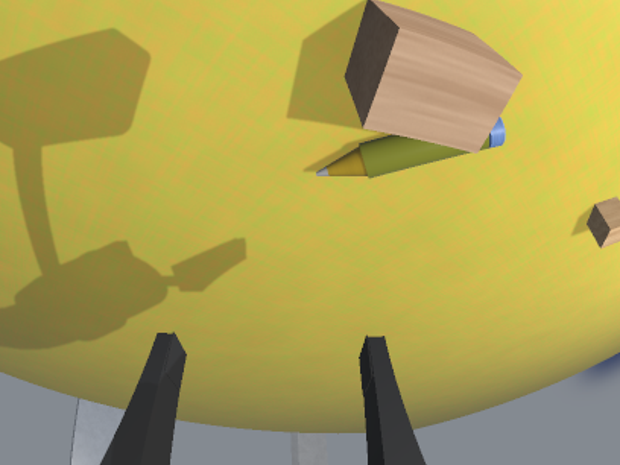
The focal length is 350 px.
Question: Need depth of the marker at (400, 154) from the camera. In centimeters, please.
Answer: 14.0 centimeters.

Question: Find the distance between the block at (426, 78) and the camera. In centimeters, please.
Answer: Looks like 9.0 centimeters.

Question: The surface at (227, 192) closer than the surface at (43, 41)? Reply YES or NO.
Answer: NO

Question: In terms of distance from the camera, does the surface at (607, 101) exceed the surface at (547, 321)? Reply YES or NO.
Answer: NO

